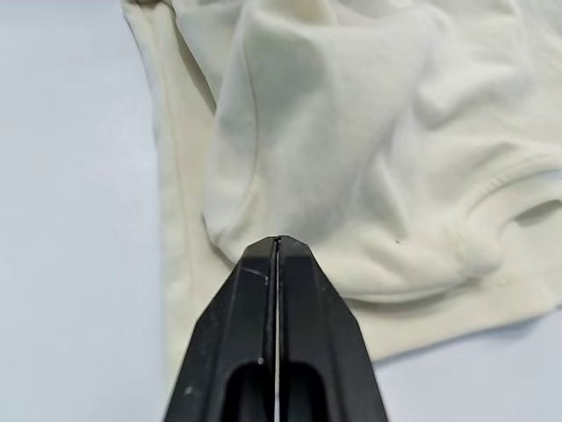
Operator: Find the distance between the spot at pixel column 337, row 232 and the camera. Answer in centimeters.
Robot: 12.5 cm
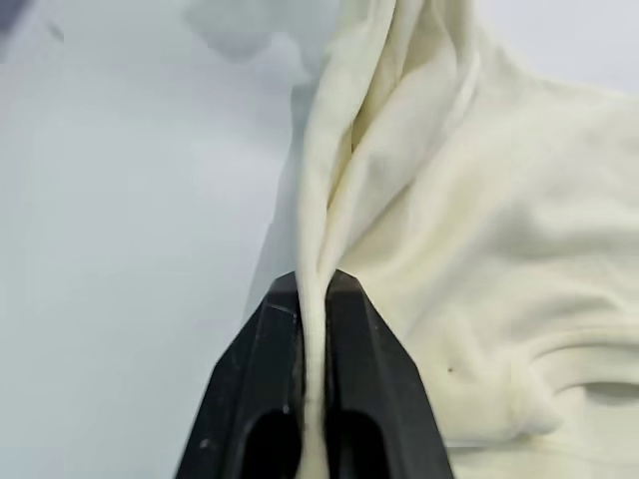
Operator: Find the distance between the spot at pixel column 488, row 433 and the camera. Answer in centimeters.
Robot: 9.4 cm
